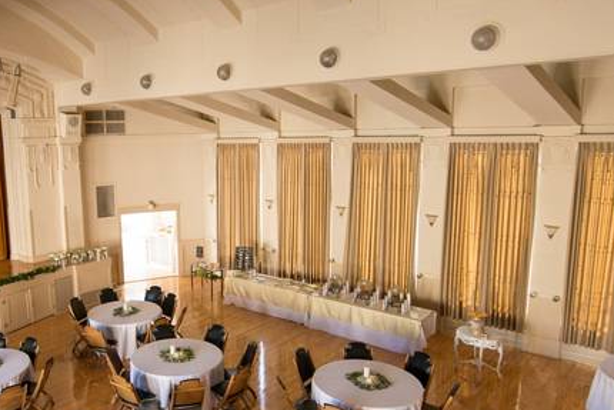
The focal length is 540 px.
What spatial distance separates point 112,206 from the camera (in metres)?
14.1

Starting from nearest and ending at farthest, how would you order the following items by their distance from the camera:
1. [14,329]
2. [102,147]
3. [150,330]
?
[150,330], [14,329], [102,147]

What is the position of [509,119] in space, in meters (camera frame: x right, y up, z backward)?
(3.56, 1.58, -11.07)

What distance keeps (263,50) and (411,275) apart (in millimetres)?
6171

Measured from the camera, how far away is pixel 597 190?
10.6m

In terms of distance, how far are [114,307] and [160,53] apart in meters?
4.97

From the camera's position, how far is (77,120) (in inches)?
499

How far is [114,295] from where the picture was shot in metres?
11.1

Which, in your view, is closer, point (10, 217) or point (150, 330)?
point (150, 330)

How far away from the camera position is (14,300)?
10964 millimetres

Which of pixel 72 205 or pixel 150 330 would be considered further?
pixel 72 205

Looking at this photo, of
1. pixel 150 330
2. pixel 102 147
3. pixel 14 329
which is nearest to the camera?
pixel 150 330

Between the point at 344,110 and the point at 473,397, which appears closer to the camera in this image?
the point at 473,397

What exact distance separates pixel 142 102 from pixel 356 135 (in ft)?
16.4

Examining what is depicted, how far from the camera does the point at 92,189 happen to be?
13.6 m

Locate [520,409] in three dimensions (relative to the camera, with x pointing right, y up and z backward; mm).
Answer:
(3076, -3091, -8950)

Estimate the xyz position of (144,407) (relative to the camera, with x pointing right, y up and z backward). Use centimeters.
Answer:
(-200, -247, -630)

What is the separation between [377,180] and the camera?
12761 mm

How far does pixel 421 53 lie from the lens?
7.20 m

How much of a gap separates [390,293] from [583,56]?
648cm

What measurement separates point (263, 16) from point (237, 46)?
68 centimetres

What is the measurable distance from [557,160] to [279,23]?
18.4 feet

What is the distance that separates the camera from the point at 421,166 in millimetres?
11971
